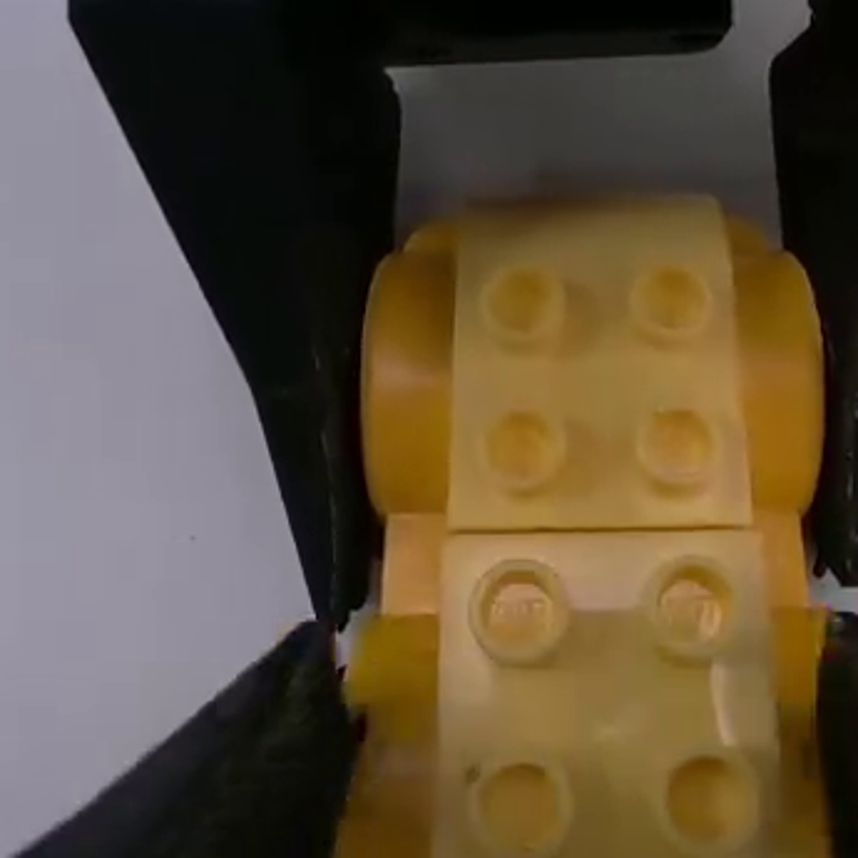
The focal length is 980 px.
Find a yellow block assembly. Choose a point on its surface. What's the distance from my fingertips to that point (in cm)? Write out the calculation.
Where the fingertips would meet: at (584, 672), depth ≈ 9.5 cm
Yellow block assembly: at (593, 376), depth ≈ 10.2 cm
Forward = object depth − fingertip depth = 10.2 − 9.5 = 0.7 cm
Right of the fingertips ≈ 0.1 cm
Down from the fingertips ≈ -2.8 cm
Distance = √(forward² + right² + down²) = √(0.7² + 0.1² + (-2.8)²) = 2.9 cm
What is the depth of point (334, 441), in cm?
11.1
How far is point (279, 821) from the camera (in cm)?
8.3
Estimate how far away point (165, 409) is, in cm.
14.6
